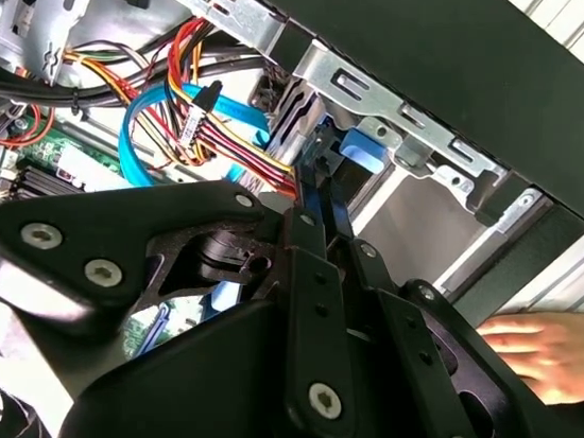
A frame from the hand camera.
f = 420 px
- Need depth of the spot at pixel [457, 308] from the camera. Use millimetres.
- About 170 mm.
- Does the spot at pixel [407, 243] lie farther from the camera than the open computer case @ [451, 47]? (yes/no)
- Yes.
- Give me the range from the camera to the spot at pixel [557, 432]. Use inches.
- About 3.4 in.
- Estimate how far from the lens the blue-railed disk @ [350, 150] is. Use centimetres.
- About 14.8 cm.
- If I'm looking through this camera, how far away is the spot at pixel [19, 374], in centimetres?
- About 6.9 cm.
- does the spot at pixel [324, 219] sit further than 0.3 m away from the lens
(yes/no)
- No.
